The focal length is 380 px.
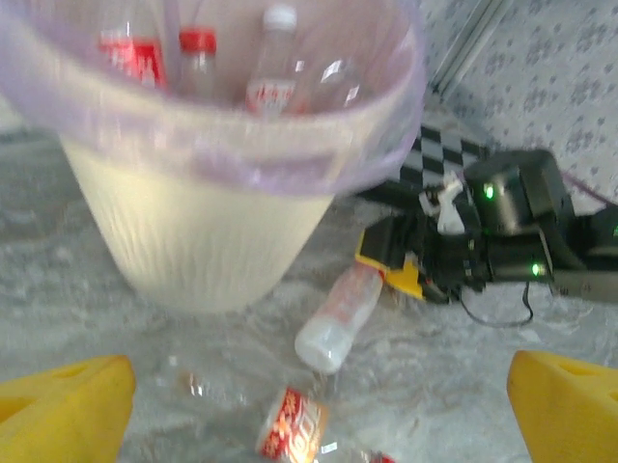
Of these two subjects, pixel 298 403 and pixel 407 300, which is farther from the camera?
pixel 407 300

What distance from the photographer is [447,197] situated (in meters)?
0.424

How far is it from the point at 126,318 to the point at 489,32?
83.4cm

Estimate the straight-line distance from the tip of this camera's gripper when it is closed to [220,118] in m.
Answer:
0.128

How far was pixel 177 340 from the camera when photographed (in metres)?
0.399

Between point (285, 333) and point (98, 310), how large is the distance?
0.200m

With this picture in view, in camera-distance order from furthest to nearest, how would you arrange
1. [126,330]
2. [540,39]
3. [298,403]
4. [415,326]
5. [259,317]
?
[540,39]
[415,326]
[259,317]
[126,330]
[298,403]

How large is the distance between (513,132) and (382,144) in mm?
705

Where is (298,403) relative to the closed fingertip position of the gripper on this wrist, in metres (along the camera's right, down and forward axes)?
(-0.015, 0.121, 0.250)

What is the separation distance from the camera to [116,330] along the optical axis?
388mm

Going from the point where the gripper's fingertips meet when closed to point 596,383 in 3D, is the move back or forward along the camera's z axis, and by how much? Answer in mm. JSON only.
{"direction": "back", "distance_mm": 22}

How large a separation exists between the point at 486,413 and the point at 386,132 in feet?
1.295

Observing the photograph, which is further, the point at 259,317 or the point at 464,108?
the point at 464,108

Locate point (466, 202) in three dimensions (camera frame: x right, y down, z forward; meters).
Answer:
(0.170, -0.033, 0.419)

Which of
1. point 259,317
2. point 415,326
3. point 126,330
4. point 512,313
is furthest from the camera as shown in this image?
point 512,313

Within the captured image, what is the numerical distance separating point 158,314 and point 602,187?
0.764 m

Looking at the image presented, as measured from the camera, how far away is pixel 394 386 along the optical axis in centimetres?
43.8

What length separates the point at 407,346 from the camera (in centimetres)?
47.1

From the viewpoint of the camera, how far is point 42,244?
415 mm

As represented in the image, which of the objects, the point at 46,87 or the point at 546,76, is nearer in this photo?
the point at 46,87

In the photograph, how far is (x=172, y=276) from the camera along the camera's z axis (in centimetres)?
33.6

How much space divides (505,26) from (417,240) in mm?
604

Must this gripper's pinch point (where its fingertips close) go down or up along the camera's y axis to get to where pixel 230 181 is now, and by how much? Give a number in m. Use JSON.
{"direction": "up", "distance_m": 0.061}

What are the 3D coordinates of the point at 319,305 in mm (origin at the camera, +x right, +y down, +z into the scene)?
(7, 90, 469)

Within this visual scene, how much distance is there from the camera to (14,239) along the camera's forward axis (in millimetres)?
410

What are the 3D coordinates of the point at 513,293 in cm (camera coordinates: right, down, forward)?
(30.1, 9.3, 56.9)

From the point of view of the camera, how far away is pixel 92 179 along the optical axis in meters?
0.246
